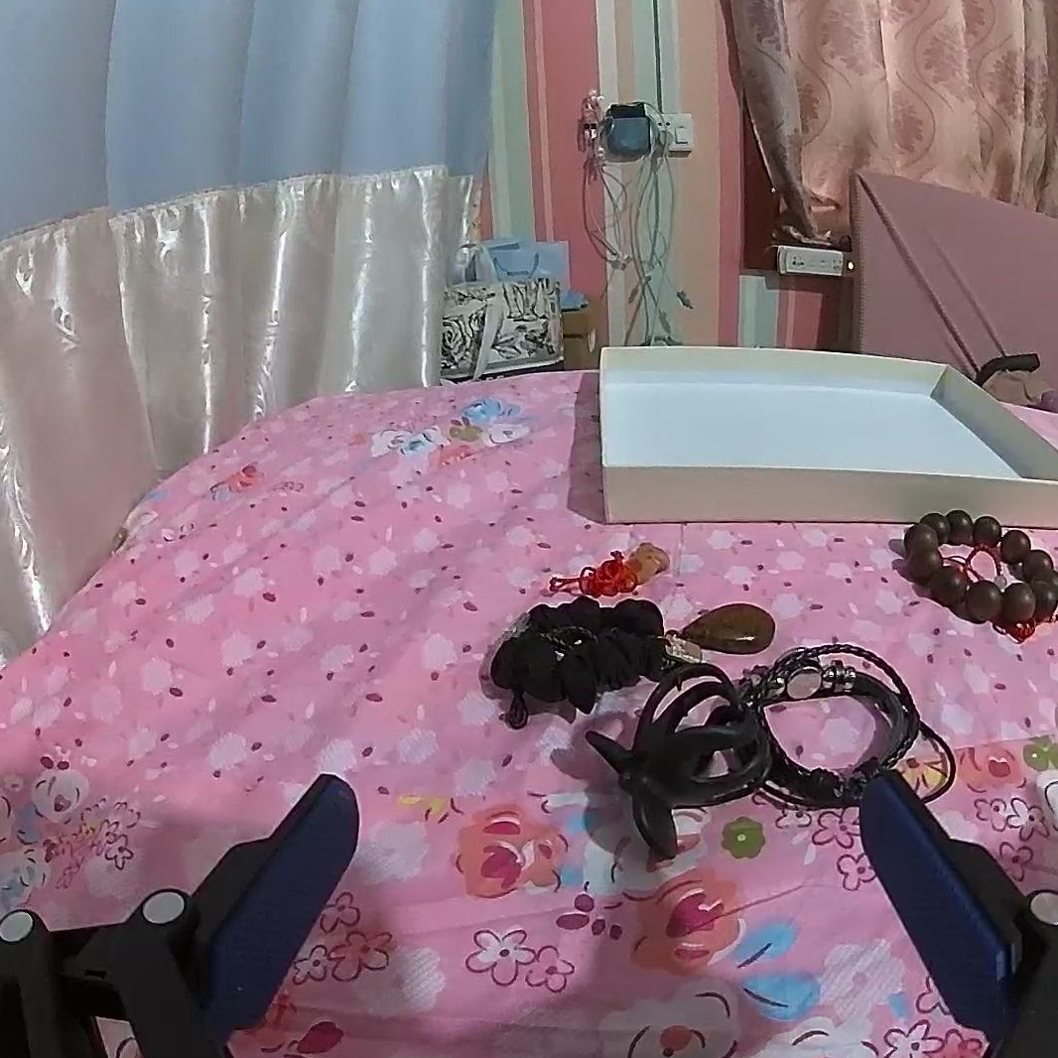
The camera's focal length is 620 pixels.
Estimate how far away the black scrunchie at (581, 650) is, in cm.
22.9
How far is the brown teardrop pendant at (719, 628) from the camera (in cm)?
26.3
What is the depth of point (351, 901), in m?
0.16
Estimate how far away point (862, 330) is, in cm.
110.1
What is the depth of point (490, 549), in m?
0.31
